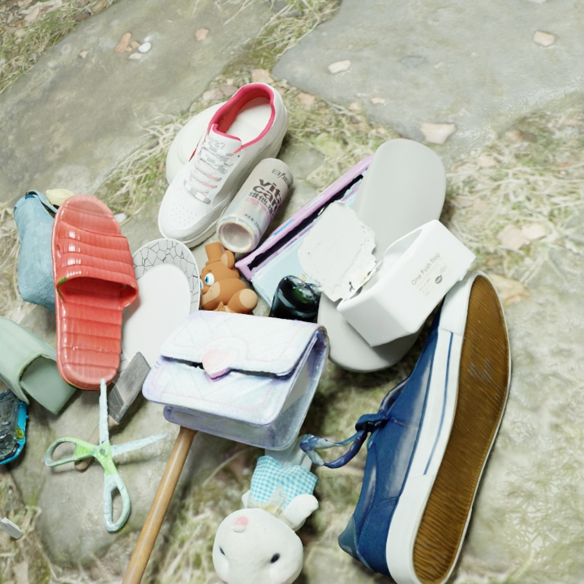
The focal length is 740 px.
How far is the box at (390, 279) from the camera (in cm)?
70.1
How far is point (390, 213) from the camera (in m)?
0.76
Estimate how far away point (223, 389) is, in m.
0.70
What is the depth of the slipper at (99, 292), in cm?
89.7
